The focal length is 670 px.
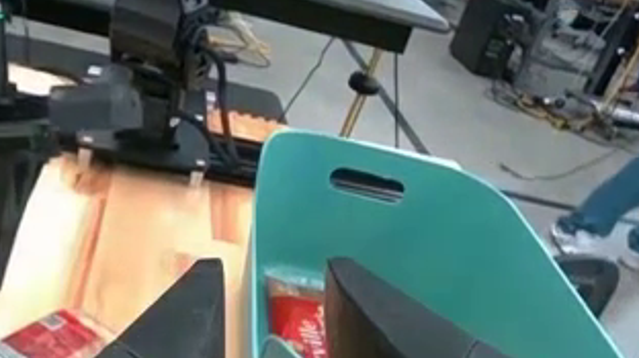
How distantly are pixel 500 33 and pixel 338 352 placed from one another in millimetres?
5070

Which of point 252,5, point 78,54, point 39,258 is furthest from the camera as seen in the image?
point 252,5

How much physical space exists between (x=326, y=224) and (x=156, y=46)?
21.4cm

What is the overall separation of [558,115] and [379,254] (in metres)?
4.187

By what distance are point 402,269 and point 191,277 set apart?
46.2 centimetres

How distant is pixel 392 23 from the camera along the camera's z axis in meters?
0.953

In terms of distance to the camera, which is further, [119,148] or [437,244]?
[119,148]

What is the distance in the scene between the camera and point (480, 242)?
50.5 centimetres

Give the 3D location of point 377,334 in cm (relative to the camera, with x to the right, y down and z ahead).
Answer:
(0.7, 1.9, 8.1)

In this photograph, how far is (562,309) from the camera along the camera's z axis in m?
0.407

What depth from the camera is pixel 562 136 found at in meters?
4.199

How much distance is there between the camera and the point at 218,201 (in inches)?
23.95

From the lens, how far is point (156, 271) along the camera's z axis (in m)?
0.490

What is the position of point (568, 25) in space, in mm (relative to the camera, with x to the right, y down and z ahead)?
(1753, -1106, 5031)

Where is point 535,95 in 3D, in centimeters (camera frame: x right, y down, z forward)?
(142.2, -56.7, 469.0)

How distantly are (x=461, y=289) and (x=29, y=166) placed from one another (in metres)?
0.334

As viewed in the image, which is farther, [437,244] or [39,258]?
[437,244]

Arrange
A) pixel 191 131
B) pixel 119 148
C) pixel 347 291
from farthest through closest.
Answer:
1. pixel 191 131
2. pixel 119 148
3. pixel 347 291

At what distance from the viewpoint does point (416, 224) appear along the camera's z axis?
0.533 meters

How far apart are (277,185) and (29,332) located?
8.02 inches

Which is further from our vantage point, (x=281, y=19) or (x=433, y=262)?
(x=281, y=19)

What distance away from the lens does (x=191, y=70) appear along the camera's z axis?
23.97 inches

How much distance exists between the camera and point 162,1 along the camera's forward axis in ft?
1.799
